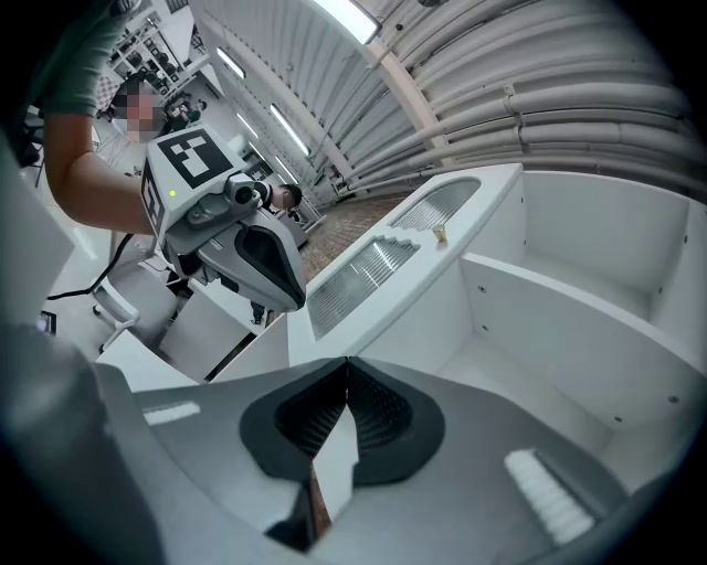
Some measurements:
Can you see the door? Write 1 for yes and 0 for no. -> 1
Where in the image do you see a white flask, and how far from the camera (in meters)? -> The camera can't see the white flask from here.
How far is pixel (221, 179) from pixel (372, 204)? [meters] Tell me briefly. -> It's about 2.077 m.
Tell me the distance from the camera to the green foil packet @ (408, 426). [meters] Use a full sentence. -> I don't see the green foil packet anywhere in the frame.
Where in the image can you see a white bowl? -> No white bowl in view, so I can't say.
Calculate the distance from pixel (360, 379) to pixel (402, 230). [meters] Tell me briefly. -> Roughly 0.333 m in a straight line.
